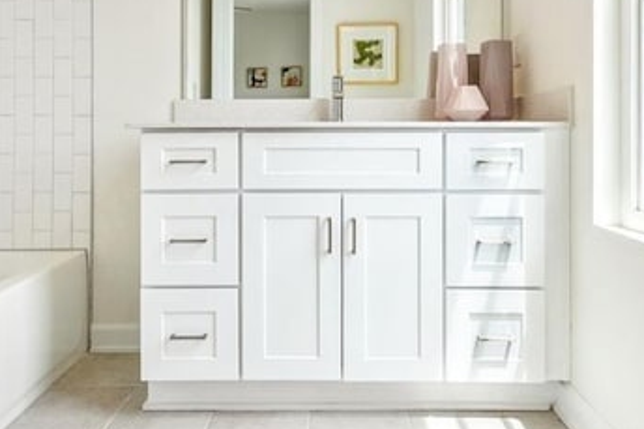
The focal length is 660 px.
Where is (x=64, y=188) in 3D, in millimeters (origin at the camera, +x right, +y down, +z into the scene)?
(-984, -106, 2569)

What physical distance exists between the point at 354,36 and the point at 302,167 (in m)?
0.74

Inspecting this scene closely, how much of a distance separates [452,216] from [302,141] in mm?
483

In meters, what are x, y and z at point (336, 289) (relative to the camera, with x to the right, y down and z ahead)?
(0.04, 0.21, 1.93)

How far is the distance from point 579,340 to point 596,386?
0.15m

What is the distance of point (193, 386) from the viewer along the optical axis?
2027mm

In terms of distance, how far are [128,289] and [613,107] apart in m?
1.84

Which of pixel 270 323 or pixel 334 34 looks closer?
pixel 270 323

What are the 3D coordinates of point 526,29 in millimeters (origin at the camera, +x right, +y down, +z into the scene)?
(705, -638, 2220)

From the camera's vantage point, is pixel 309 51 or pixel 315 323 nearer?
pixel 315 323

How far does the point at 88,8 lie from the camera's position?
2487 mm

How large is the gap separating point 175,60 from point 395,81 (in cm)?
84

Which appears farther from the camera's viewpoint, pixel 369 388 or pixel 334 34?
pixel 334 34

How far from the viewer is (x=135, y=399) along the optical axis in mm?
2128

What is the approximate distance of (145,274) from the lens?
195cm

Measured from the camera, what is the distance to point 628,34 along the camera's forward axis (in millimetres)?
1619

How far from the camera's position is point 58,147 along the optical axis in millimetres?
2551

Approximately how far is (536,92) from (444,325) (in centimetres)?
82

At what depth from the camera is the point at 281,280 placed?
1941 millimetres

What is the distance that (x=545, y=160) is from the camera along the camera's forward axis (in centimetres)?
188

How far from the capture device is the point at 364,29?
7.89ft
